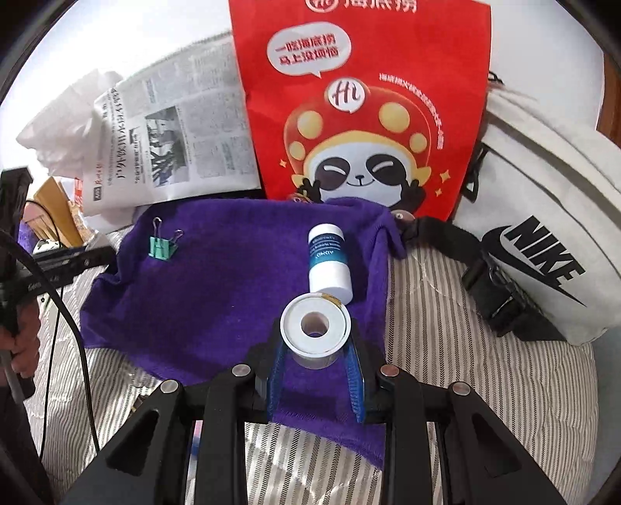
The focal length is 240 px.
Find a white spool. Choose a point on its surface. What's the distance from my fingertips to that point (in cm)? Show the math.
Where the fingertips would meet: pixel (317, 330), depth ≈ 12.9 cm
White spool: pixel (315, 323), depth ≈ 10.6 cm
Ahead = object depth - fingertip depth = 10.6 - 12.9 = -2.3 cm
Right of the fingertips ≈ -0.1 cm
Down from the fingertips ≈ -1.0 cm
Total distance = √(ahead² + right² + down²) = √((-2.3)² + (-0.1)² + (-1.0)²) = 2.5 cm
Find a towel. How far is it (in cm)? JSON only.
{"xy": [186, 316], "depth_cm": 21.5}
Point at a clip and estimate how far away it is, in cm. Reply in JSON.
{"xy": [160, 248], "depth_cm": 26.1}
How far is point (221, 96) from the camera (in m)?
0.190
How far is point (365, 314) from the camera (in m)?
0.185
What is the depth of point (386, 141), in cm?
19.4
